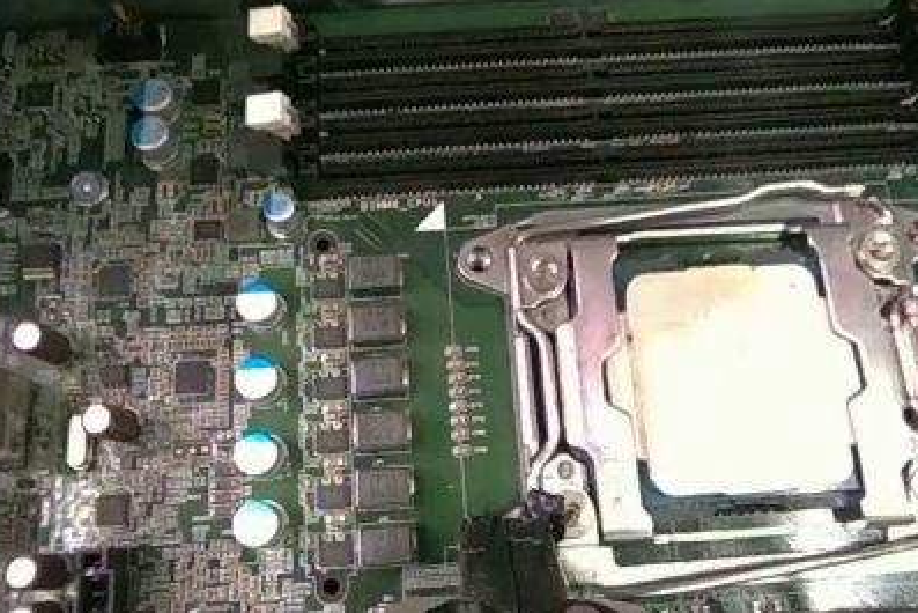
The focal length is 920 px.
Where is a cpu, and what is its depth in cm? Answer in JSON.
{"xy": [745, 368], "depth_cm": 17.9}
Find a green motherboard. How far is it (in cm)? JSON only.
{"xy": [181, 325], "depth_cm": 18.8}
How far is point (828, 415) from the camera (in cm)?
17.6
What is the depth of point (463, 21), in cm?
21.4
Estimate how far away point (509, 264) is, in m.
0.189
